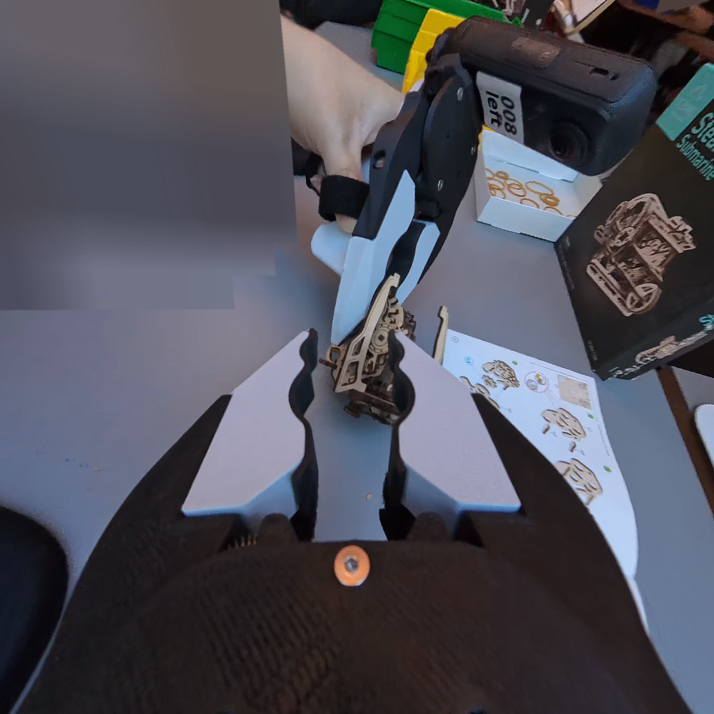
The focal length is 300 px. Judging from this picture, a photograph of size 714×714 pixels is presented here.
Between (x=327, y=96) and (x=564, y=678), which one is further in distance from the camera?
(x=327, y=96)

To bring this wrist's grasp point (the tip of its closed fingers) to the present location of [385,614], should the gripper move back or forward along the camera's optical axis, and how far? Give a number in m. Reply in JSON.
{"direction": "back", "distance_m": 0.108}

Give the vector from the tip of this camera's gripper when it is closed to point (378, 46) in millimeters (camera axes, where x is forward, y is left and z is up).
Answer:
(452, -45, 613)

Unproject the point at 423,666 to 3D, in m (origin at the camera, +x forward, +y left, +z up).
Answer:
(0.040, -0.009, -0.041)

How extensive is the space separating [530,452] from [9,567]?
220 mm

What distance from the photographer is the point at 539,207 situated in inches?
16.58

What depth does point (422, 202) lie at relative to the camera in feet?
0.644

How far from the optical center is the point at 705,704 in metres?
0.164

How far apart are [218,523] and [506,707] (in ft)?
0.173

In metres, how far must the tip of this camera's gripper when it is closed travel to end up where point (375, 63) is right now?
0.777

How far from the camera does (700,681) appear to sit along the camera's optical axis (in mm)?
169

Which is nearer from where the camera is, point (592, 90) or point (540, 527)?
point (540, 527)

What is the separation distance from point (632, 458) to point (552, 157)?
0.231 meters

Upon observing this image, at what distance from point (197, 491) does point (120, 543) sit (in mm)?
15

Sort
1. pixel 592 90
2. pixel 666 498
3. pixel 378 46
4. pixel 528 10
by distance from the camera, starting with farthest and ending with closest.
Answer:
pixel 528 10 → pixel 378 46 → pixel 666 498 → pixel 592 90

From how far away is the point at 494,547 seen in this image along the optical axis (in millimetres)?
56

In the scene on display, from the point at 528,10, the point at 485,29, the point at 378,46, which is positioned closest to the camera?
the point at 485,29

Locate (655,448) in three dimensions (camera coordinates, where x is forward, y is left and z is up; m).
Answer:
(0.246, -0.244, -0.075)

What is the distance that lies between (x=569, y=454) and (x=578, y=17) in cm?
121.2

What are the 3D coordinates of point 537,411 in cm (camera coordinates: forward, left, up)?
(24.3, -14.6, -4.4)

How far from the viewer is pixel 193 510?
62 mm

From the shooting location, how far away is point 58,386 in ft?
0.638

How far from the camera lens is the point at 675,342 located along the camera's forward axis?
0.219 metres

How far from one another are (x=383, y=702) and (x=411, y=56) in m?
0.730

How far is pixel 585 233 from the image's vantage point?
1.069 feet

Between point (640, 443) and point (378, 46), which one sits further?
point (378, 46)

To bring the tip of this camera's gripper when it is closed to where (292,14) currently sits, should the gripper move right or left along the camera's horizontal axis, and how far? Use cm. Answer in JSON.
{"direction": "left", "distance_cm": 16.0}
